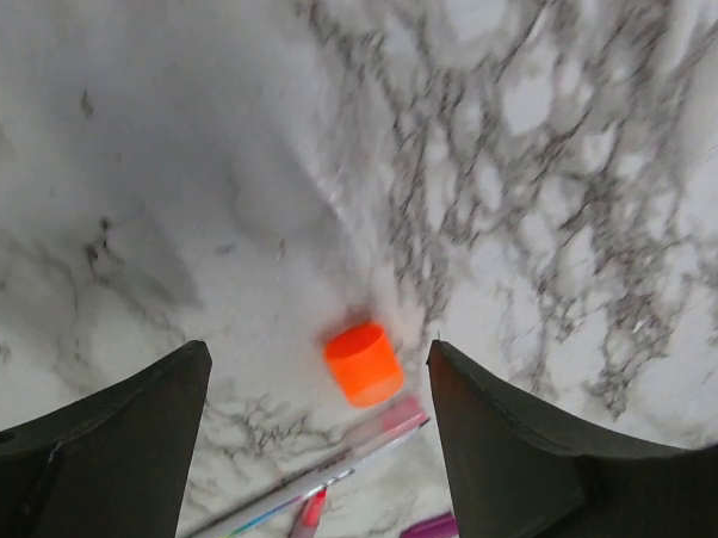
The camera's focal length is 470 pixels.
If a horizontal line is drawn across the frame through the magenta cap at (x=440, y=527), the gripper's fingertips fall above it.
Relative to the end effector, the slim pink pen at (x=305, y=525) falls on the left.
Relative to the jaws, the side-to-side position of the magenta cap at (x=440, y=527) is 7.2 cm to the right.
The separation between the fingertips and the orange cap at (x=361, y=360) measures 4.0 cm.
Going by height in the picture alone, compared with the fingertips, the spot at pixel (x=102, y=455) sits lower.
